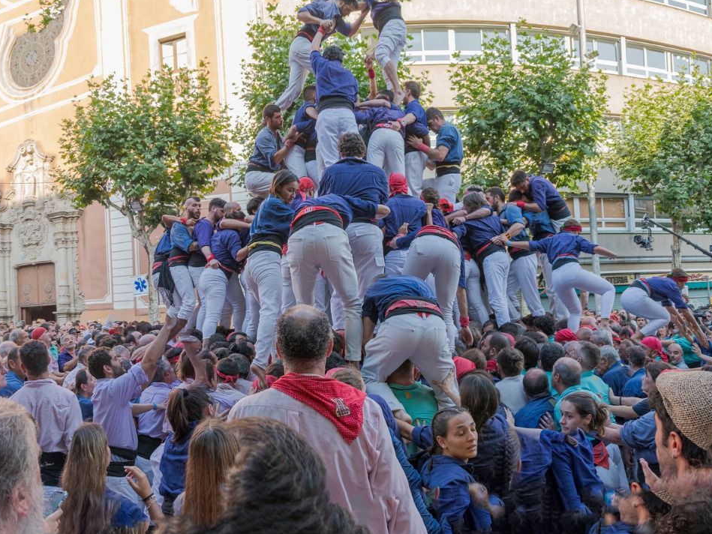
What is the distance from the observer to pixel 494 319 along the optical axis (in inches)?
447

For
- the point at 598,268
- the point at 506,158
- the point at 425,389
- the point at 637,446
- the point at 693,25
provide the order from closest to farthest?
the point at 637,446 → the point at 425,389 → the point at 506,158 → the point at 598,268 → the point at 693,25

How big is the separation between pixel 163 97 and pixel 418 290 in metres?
20.4

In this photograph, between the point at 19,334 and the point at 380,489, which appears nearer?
the point at 380,489

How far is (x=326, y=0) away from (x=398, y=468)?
953cm

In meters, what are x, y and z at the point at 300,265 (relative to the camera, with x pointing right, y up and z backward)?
(-0.53, 0.01, -7.22)

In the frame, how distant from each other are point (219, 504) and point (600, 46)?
31.7 meters

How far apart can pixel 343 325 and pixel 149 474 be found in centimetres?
250

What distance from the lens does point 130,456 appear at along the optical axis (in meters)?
5.62

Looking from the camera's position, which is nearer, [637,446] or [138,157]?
[637,446]

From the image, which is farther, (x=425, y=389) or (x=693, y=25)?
(x=693, y=25)

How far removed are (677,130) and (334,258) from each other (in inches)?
948

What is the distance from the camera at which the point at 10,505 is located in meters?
2.31

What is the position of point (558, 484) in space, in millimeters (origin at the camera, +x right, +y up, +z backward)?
(1158, -1246, -4291)

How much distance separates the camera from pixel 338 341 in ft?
23.6

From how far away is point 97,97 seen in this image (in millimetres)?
25001

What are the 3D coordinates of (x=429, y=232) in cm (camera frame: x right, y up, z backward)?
(78, 36, -796)

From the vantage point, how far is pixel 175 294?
12834mm

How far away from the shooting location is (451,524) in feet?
12.7

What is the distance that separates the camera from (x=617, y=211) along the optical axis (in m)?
31.5

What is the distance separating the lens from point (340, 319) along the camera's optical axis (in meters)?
8.21

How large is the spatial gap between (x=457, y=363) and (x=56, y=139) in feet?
101

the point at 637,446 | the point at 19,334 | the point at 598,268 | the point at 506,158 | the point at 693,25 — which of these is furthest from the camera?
the point at 693,25
